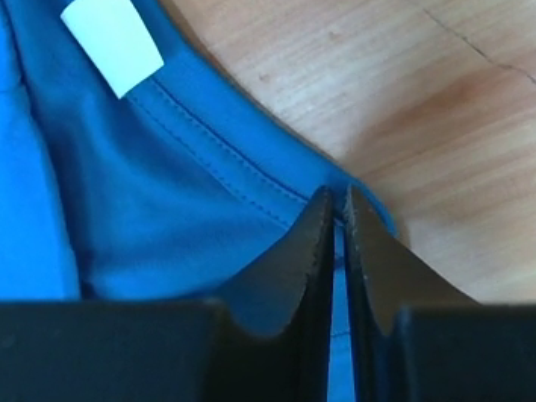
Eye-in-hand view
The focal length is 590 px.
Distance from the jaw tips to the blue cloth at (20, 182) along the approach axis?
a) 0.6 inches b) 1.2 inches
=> a
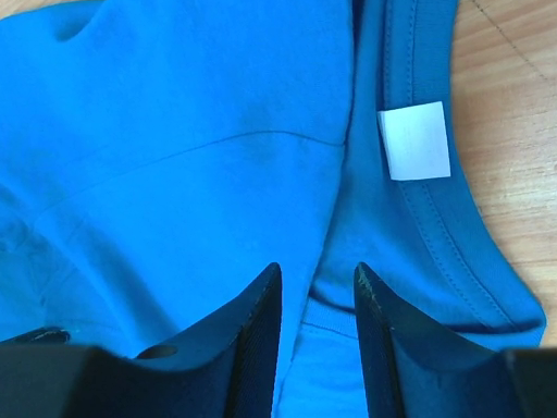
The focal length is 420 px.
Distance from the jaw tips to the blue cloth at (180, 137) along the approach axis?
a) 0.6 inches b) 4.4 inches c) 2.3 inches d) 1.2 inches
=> c
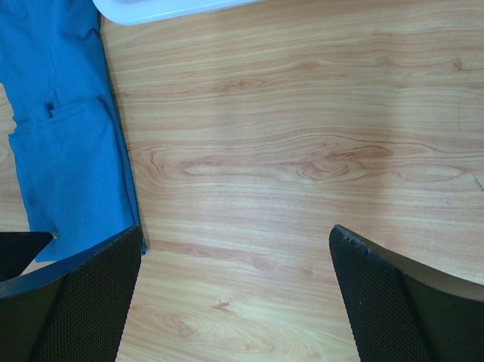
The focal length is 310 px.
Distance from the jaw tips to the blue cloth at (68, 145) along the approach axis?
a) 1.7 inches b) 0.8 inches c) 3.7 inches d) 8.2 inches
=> d
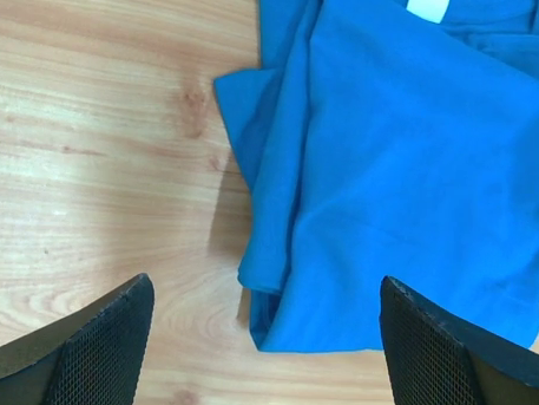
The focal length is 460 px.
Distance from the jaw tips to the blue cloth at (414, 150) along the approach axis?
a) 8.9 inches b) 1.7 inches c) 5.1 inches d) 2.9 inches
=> c
